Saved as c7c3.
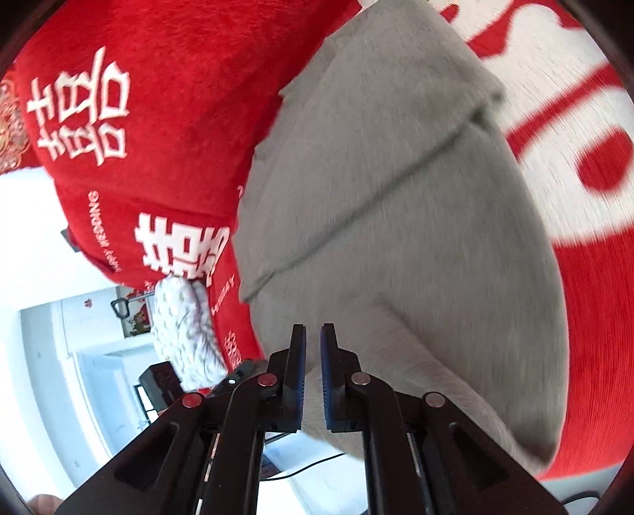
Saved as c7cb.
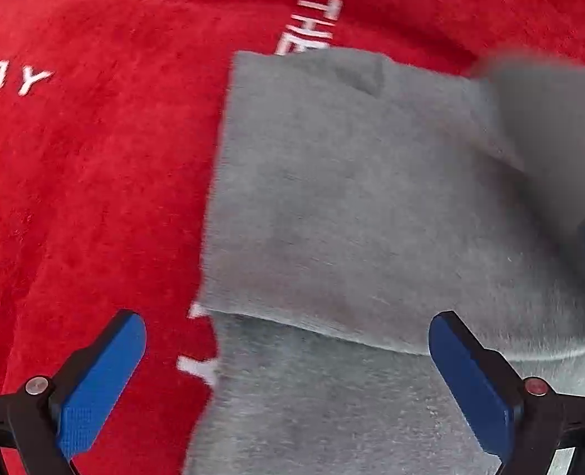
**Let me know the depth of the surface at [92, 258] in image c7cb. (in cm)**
17.9 cm

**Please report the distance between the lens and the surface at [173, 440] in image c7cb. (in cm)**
15.7 cm

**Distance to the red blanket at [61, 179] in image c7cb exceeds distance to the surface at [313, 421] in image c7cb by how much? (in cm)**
3.5 cm

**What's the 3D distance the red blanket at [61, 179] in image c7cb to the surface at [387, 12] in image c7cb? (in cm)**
27.7 cm

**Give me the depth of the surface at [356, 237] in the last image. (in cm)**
19.0 cm

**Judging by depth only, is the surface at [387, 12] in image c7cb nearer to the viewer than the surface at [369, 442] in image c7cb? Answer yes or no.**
No

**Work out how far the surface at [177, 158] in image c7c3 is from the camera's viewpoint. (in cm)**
33.6 cm

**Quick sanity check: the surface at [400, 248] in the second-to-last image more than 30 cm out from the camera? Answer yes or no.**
No

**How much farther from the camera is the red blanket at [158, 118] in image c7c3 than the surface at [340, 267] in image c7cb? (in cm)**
8.1 cm

